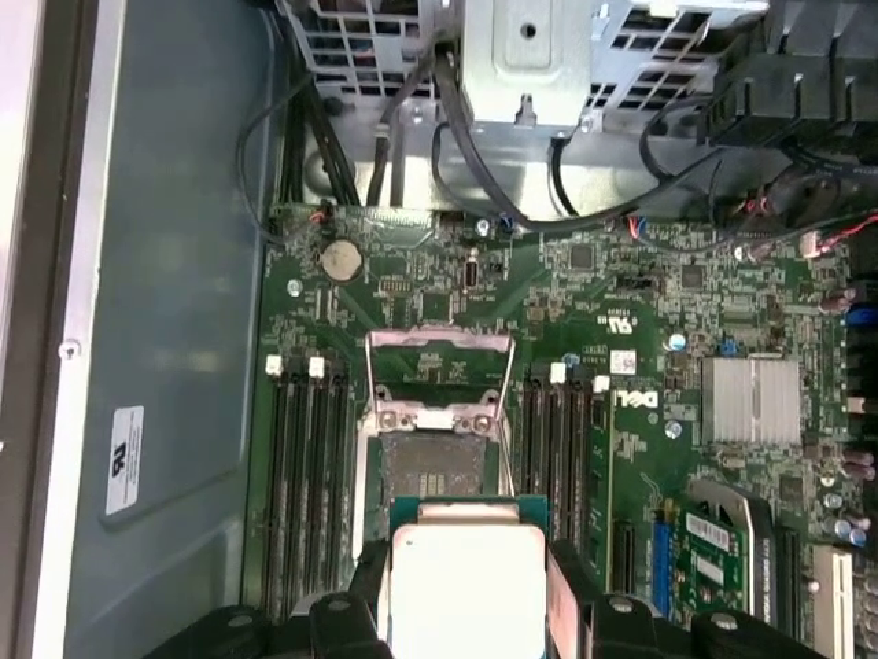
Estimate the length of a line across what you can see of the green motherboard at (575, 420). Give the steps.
Real size ≈ 30.0 cm
Endpoints: (253, 410), (844, 430)
Apparent size = √((844 − 253)² + (430 − 410)²) = 591 px
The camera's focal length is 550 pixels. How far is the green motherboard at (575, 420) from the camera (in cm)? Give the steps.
Depth = focal length × real size ÷ apparent size = 550 × 30.0 ÷ 591 = 27.9 cm
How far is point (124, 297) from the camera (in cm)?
15.7
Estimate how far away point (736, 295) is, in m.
0.280
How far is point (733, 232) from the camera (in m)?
0.273
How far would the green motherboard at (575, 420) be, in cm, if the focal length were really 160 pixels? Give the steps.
Depth = focal length × real size ÷ apparent size = 160 × 30.0 ÷ 591 = 8.1 cm
